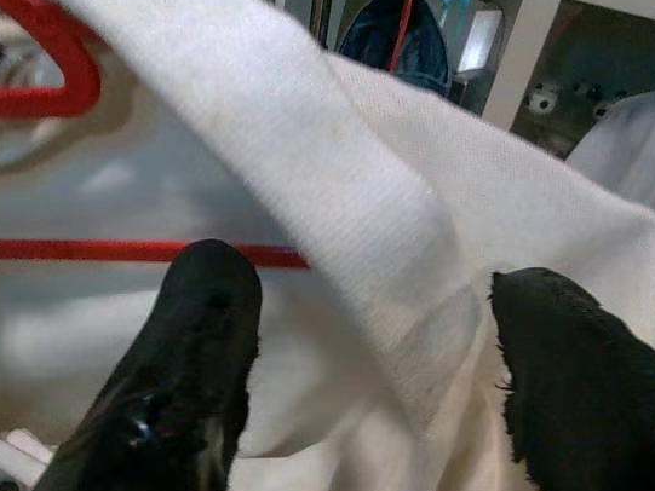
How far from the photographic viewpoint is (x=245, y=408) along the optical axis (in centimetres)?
7.5

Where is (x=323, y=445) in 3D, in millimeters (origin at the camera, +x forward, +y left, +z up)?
(154, 1, -63)

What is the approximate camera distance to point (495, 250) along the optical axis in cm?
11.7

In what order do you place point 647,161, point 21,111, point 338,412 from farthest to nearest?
point 647,161 > point 338,412 > point 21,111

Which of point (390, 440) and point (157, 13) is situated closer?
point (157, 13)

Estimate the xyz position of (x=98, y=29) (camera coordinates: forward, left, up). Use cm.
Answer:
(8.2, 3.9, 3.7)

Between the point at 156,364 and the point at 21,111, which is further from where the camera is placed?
the point at 21,111

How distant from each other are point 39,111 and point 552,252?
124 mm

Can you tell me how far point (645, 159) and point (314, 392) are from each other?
431 mm

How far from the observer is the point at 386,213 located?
3.27 inches

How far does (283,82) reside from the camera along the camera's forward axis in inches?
3.20

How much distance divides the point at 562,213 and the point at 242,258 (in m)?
0.08

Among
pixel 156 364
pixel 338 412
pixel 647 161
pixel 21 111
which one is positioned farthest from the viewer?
pixel 647 161

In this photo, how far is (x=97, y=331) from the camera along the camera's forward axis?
0.461 ft

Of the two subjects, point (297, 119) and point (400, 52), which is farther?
point (400, 52)

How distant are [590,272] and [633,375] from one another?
6.2 centimetres

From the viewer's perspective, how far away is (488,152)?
11.3 centimetres

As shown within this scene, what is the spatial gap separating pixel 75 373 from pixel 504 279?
125mm

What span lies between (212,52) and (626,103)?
0.51 metres

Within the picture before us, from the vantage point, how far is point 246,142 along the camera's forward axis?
7.9 cm

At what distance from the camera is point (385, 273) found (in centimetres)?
8.5

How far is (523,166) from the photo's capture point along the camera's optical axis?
0.372ft

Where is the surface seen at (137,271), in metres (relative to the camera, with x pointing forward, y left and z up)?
(0.133, 0.051, -0.007)
